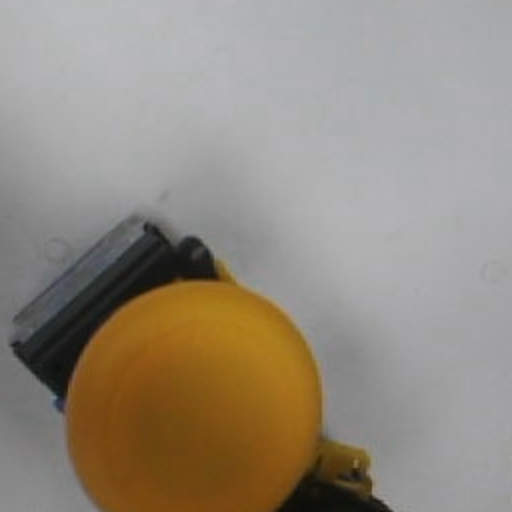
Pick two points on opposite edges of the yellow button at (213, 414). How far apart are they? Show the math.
Physical size ~ 3.8 cm
Opposite edges: (67, 414), (321, 414)
Apparent size = 321 - 67 = 254 px
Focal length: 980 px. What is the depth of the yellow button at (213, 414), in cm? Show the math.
Distance = focal length * physical size / apparent size = 980 * 3.8 / 254 = 14.7 cm
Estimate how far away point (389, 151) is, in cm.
22.8
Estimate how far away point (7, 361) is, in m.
0.210
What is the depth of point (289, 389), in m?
0.147
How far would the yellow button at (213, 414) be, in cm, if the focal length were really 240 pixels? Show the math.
Distance = focal length * physical size / apparent size = 240 * 3.8 / 254 = 3.6 cm
